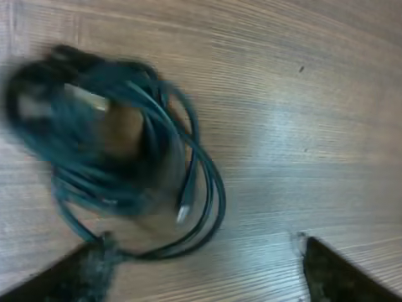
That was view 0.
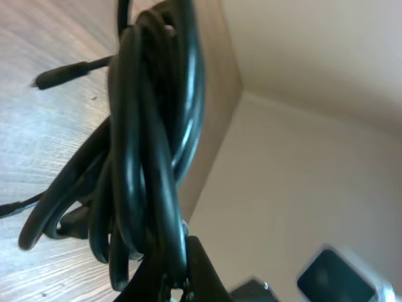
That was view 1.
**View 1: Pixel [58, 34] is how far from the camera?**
9.4 inches

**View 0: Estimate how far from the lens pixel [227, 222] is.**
10.6 inches

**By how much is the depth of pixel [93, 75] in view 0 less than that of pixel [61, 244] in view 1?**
6.3 inches

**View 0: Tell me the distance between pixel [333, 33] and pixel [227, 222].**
8.9 inches

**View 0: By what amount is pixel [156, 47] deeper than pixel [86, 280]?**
5.3 inches

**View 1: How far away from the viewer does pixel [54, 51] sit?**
9.6 inches

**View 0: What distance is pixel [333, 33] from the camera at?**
11.0 inches

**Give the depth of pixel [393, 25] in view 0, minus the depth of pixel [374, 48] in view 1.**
-8.6 inches

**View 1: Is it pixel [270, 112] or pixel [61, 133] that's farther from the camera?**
pixel [270, 112]

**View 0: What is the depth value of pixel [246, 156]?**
10.3 inches

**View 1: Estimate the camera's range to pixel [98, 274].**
19.1 inches

